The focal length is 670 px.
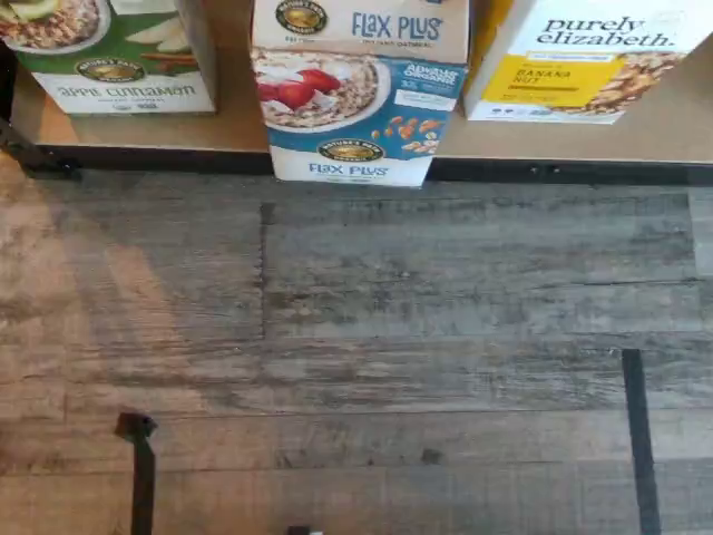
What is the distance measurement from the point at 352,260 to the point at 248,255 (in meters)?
0.100

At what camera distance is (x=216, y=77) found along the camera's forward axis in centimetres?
58.0

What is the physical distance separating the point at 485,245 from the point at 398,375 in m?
0.153

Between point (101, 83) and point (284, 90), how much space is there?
18.0cm

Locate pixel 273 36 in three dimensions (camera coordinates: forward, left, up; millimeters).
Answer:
(383, 53, 138)

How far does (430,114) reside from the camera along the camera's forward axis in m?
0.441

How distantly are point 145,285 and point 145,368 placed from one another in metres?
0.077

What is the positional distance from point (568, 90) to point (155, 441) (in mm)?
468

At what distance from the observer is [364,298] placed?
0.645 metres

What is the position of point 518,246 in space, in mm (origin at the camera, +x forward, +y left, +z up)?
(662, -151, 32)

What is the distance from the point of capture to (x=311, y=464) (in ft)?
2.032

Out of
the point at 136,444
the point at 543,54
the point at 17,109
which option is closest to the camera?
the point at 543,54

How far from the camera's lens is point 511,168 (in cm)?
62.0

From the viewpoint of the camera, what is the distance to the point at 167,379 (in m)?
0.626

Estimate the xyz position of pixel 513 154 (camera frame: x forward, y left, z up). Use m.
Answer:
(0.596, -0.130, 0.111)

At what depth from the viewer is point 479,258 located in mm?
658

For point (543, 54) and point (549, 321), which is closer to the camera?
point (543, 54)

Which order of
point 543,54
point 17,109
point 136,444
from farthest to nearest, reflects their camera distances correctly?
point 136,444 > point 17,109 > point 543,54

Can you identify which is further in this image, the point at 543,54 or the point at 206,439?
the point at 206,439

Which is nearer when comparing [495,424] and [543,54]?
[543,54]

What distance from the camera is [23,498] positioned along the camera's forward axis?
60.6cm

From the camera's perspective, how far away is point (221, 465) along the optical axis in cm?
61.6

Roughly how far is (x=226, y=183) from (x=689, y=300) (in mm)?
467
